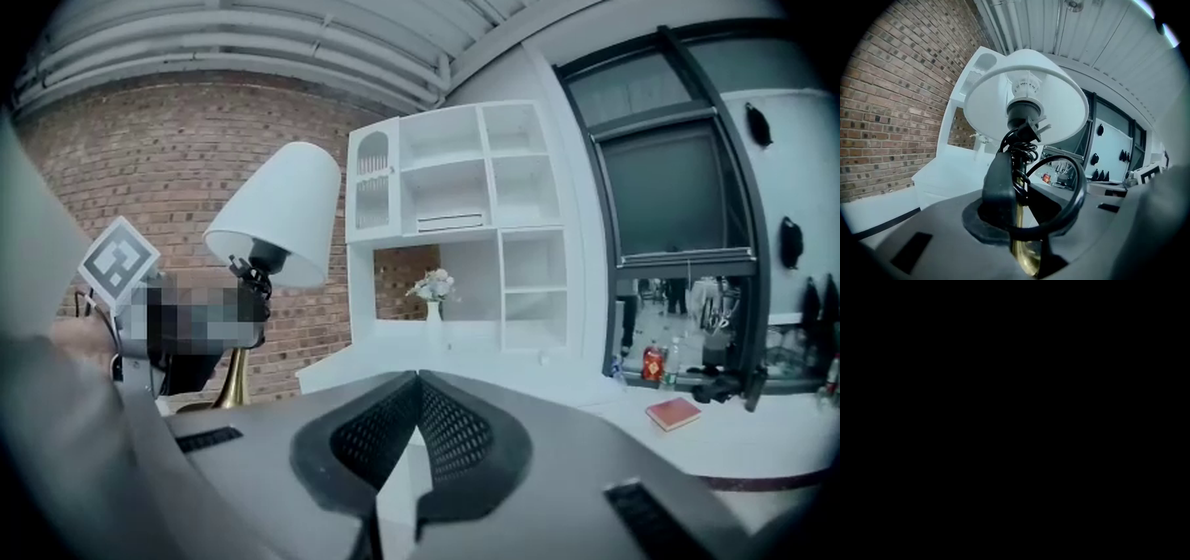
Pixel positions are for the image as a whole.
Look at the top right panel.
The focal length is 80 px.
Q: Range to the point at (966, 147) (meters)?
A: Close to 1.185m.
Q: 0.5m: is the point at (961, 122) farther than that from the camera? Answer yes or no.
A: Yes
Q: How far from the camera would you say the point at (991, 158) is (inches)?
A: Looks like 38.4in.
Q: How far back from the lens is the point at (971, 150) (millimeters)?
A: Somewhere near 845mm.
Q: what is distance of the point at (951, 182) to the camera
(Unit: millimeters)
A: It's roughly 387mm from the lens.
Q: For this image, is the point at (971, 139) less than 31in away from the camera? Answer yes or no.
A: No
